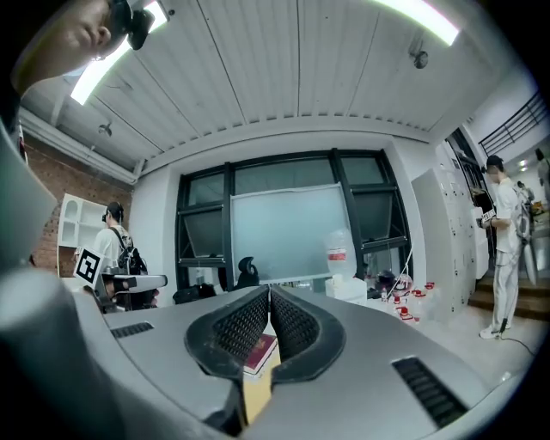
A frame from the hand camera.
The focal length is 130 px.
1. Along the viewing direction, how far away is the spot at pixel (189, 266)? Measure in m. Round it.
1.72 m
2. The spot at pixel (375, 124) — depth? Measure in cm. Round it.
138 cm
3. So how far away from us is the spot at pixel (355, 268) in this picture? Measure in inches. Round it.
39 in
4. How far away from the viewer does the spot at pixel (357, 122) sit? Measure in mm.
1410 mm
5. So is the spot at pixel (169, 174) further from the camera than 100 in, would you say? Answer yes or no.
No
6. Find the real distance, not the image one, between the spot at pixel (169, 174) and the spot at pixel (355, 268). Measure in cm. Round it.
277 cm
